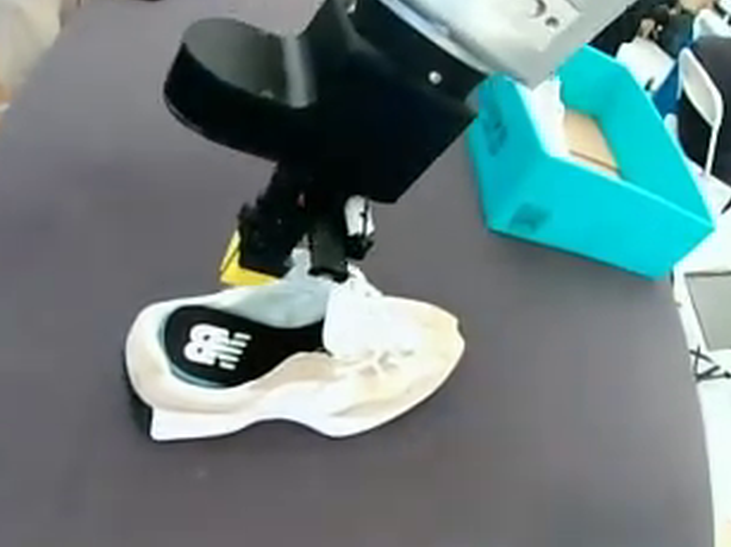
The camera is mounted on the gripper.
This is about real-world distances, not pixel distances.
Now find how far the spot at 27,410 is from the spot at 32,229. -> The distance is about 20.8 cm.
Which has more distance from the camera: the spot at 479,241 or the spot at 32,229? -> The spot at 479,241 is more distant.
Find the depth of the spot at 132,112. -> It's 57.9 cm away.
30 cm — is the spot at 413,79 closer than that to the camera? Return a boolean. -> true
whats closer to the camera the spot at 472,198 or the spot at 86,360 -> The spot at 86,360, by the look of it.
